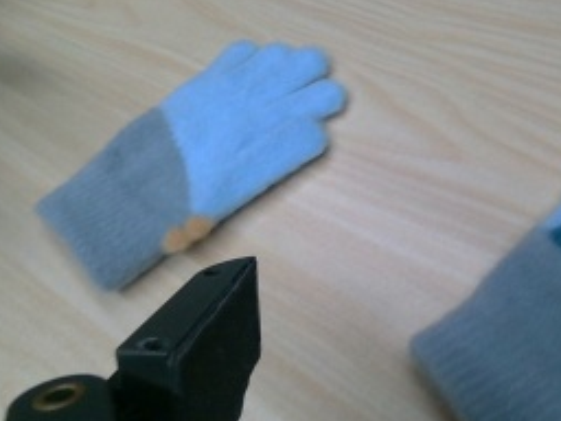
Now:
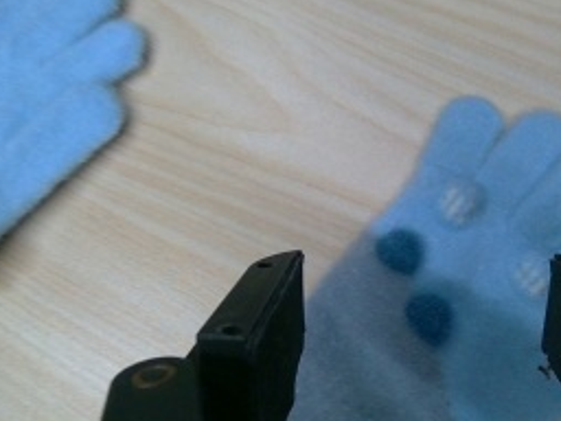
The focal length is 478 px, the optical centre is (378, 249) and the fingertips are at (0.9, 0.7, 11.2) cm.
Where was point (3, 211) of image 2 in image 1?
[229, 200]
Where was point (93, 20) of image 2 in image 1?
[308, 78]
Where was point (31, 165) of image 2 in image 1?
[254, 169]
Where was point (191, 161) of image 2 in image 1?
[378, 178]
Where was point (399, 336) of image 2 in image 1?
out of view
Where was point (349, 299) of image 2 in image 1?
[528, 274]
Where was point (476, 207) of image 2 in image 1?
out of view
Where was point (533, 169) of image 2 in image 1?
out of view
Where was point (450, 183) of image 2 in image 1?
out of view
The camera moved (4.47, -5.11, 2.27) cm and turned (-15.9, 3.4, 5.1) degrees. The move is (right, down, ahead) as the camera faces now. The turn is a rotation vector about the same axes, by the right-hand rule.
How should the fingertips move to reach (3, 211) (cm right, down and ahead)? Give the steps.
Match in image 1: (229, 200)
Lens distortion: small
Without the rotation = (229, 200) rotated by (15.9, -3.4, -5.1) degrees = (175, 72)
Disparity in x = 175 − 3 = 172 px
Pixels from centre = 175 − 378 = -203 px
Depth = (focal length × move right − pixels from centre × move ahead) ÷ disparity = (478 × 4.47 − (-203) × 2.27) ÷ 172 = (2136.66 − (-460.81)) ÷ 172 = 2597.47 ÷ 172 = 15.1 cm
Right of the camera ≈ -12.0 cm
Down from the camera ≈ -1.2 cm
From the fingertips = (right, down, depth) − fingertips = (-12.0, -1.2, 15.1) − (0.9, 0.7, 11.2) = (-12.9, -1.9, 3.9) cm
Between the fingers? no
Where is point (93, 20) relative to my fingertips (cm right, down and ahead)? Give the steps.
Match in image 1: (308, 78)
Lens distortion: small
Without the rotation = (308, 78) rotated by (15.9, -3.4, -5.1) degrees = (241, -86)
Disparity in x = 241 − 93 = 148 px
Pixels from centre = 241 − 378 = -137 px
Depth = (focal length × move right − pixels from centre × move ahead) ÷ disparity = (478 × 4.47 − (-137) × 2.27) ÷ 148 = (2136.66 − (-310.99)) ÷ 148 = 2447.65 ÷ 148 = 16.5 cm
Right of the camera = (x − centre x) × depth ÷ focal length = (93 − 378) × 16.5 ÷ 478 = -9.8 cm
Down from the camera = (y − centre y) × depth ÷ focal length = (20 − 249) × 16.5 ÷ 478 = -7.9 cm
From the fingertips = (right, down, depth) − fingertips = (-9.8, -7.9, 16.5) − (0.9, 0.7, 11.2) = (-10.7, -8.6, 5.3) cm
Between the fingers? no
